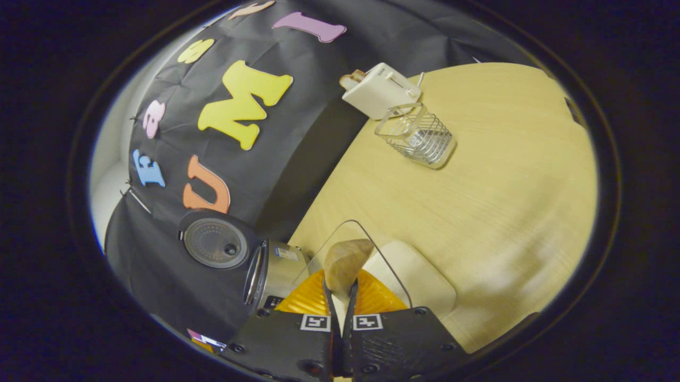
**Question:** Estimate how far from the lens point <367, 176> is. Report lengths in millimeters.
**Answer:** Roughly 473 mm.

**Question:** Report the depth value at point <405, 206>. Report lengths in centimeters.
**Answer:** About 31.4 cm from the camera.

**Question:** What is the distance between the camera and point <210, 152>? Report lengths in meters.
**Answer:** Depth: 0.562 m.

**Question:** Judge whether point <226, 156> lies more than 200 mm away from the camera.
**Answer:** yes

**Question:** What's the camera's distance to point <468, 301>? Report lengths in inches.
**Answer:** Roughly 5.4 in.

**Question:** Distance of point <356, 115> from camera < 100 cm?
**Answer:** yes

